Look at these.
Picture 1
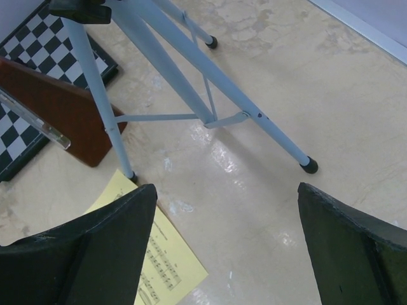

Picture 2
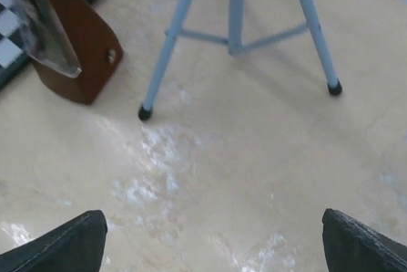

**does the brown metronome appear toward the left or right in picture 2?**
Left.

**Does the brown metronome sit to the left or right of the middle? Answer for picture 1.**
Left.

